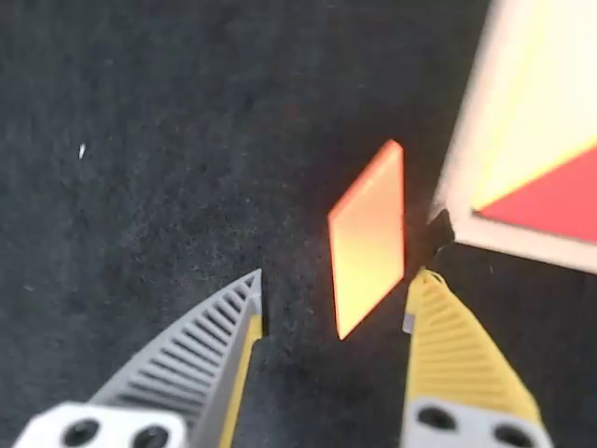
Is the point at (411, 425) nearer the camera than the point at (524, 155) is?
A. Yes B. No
A
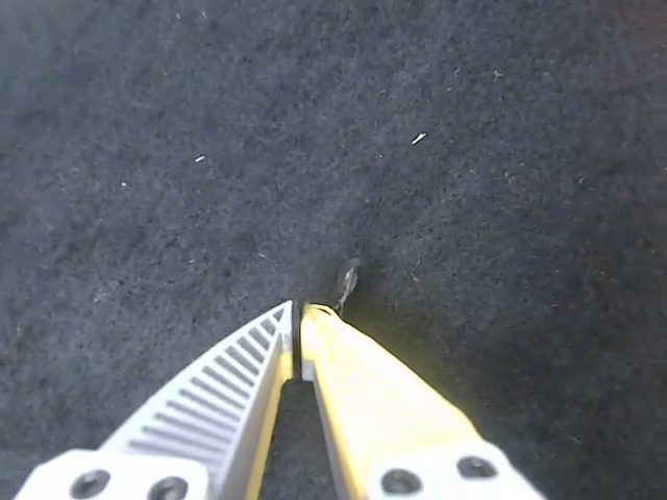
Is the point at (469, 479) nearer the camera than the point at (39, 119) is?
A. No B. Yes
B
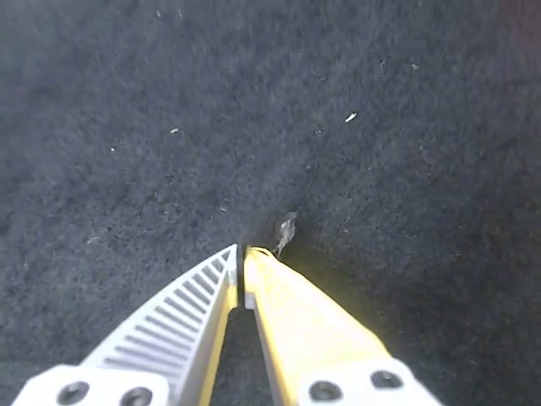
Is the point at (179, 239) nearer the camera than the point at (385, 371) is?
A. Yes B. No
B
